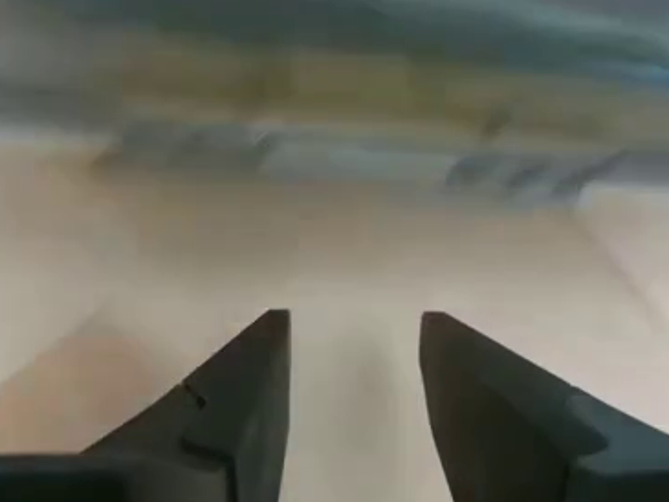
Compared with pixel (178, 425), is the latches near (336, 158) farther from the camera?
Yes
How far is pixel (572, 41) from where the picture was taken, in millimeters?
134
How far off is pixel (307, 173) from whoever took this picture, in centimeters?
13.2
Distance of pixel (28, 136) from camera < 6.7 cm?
No
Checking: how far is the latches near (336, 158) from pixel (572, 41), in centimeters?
5.9
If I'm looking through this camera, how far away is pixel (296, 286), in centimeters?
12.8
